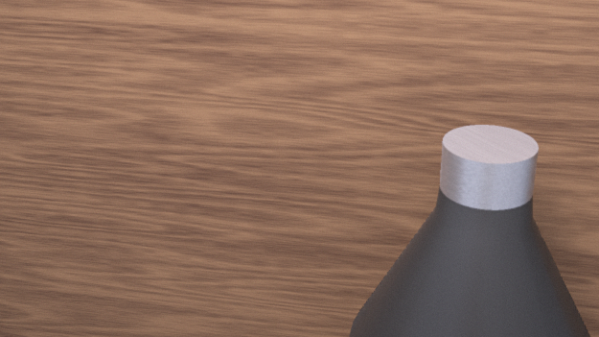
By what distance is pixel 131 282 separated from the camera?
38.6 centimetres

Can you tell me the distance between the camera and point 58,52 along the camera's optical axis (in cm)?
34.0

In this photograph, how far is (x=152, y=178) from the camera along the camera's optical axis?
0.357 m

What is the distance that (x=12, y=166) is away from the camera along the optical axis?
0.371 metres

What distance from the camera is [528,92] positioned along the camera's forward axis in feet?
0.992

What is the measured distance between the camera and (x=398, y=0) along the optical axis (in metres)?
0.298

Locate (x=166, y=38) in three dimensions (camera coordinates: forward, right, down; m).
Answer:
(0.326, -0.055, -0.053)

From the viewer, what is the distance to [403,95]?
0.314 metres

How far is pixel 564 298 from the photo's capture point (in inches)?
10.21

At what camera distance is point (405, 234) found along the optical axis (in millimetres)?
342
